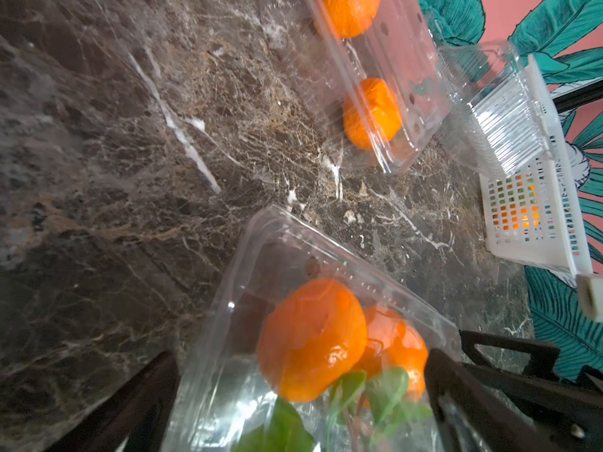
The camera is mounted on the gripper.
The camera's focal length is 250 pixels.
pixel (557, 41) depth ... 51.0cm
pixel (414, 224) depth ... 30.6cm
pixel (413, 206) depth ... 31.1cm
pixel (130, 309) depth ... 12.2cm
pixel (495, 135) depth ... 29.2cm
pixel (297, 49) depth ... 22.0cm
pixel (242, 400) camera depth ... 14.7cm
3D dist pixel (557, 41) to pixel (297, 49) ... 63.3cm
